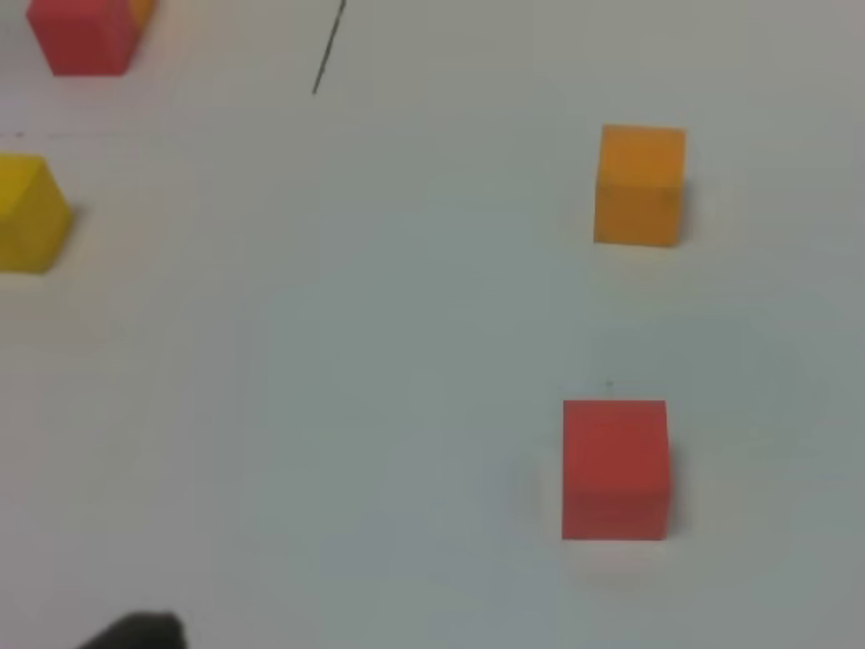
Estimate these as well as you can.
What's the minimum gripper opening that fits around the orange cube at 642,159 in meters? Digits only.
0.040
